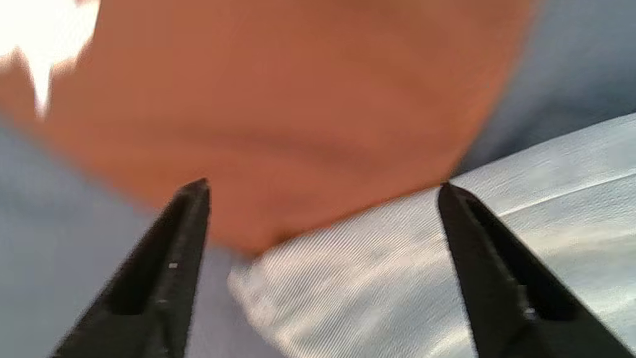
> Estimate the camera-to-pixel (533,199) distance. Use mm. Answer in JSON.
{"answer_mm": 191}
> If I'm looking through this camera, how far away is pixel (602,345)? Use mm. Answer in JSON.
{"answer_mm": 67}
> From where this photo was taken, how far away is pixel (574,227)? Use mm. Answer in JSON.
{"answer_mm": 197}
